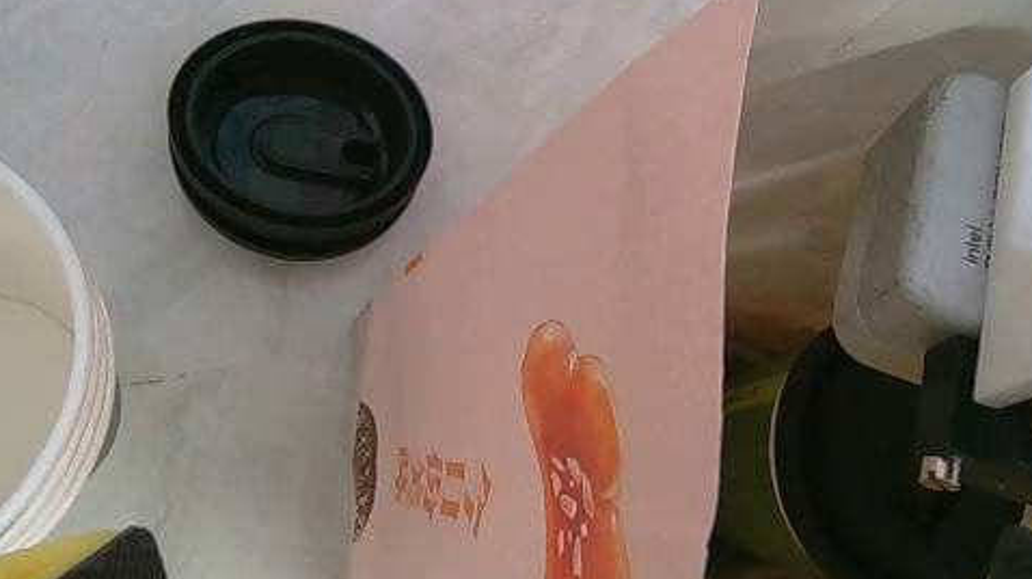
Determine the distance from the paper cup at pixel (3, 359) to the black lid at pixel (301, 130). In centimeters, please. Reply in plain English.
=> I get 12.4 cm.
Wider than 4 cm? I mean the black lid at pixel (301, 130). Answer yes or no.
=> Yes.
I'm trying to figure out if the paper cup at pixel (3, 359) or the black lid at pixel (301, 130) is closer to the camera. Which? Reply in plain English.
=> the paper cup
